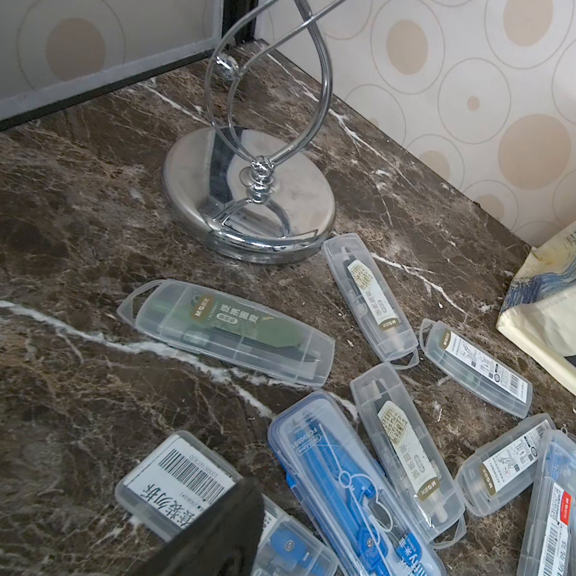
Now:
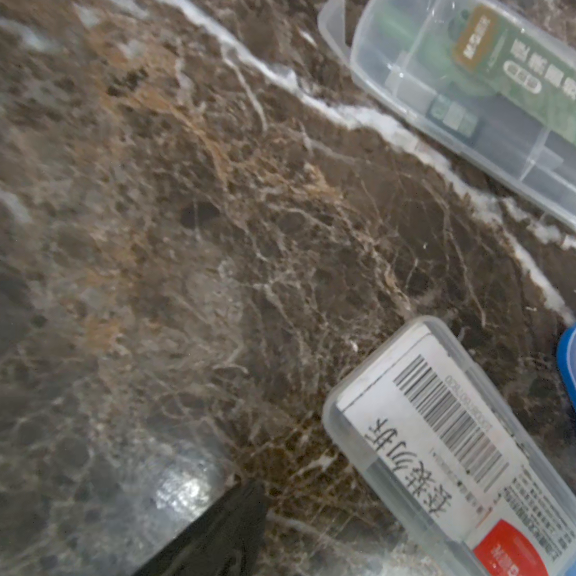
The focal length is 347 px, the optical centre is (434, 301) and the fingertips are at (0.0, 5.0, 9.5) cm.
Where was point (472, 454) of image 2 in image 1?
[206, 490]
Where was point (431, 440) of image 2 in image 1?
[181, 489]
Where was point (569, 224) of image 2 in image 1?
[268, 374]
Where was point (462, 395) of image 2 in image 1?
[199, 463]
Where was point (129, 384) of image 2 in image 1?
out of view
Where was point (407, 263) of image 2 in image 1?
[172, 411]
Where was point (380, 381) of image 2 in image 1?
[150, 466]
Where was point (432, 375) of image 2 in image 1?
[181, 457]
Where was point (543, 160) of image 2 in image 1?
[242, 349]
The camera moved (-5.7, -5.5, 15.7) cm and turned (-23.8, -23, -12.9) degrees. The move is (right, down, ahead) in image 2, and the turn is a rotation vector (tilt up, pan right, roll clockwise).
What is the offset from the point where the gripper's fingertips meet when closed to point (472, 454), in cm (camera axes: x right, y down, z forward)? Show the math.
Match in image 1: (206, 490)
Lens distortion: small
With the camera's turn undone = (206, 490) rotated by (23.8, 23, 12.9) degrees = (370, 287)
Parallax in y = 287 - 454 = -167 px
Pixels from centre = 287 - 301 = -14 px
Depth = (focal length * move down - pixels from centre * move ahead) / parallax = (347 * (-5.5) - (-14) * 15.7) / (-167) = (-1908.5 - (-219.8)) / (-167) = -1688.7 / (-167) = 10.1 cm
Right of the camera ~ 1.1 cm
Down from the camera ~ 4.2 cm
Offset = (right, down, depth) - fingertips = (1.1, 4.2, 10.1) - (0.0, 5.0, 9.5) = (1.1, -0.8, 0.6) cm
Would the fingertips close on that exact spot? maybe
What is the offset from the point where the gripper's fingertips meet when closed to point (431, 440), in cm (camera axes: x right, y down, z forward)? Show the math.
Match in image 1: (181, 489)
Lens distortion: small, but non-square pixels can throw off triangulation
Depth by eye ~ 9.3 cm
Right of the camera ~ -0.1 cm
Down from the camera ~ 3.5 cm
Offset = (right, down, depth) - fingertips = (-0.1, 3.5, 9.3) - (0.0, 5.0, 9.5) = (-0.1, -1.5, -0.2) cm
Would the fingertips close on that exact spot? maybe
